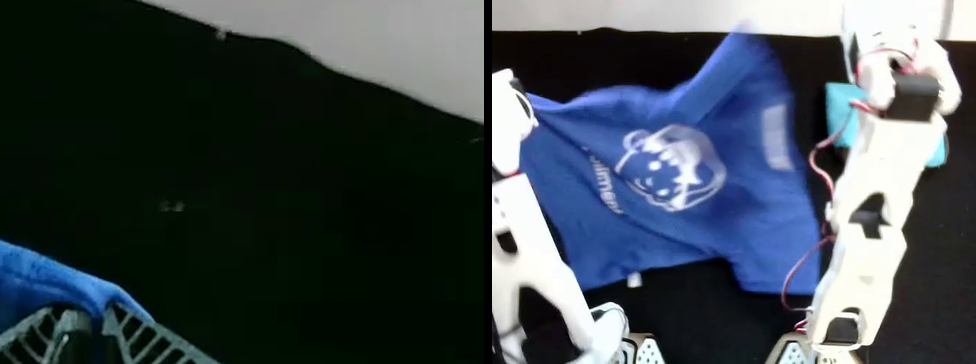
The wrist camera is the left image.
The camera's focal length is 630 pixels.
How far off is the point at (202, 133) from whoever took this picture? (Unit: metres) Round it.
Answer: 0.44 m.
Estimate the distance between the camera and the point at (217, 185). (Unit: metres) Round it.
Answer: 0.45 m.
From this vantage point, how far off is the point at (243, 223)? (Unit: metres) Round it.
Answer: 0.44 m.
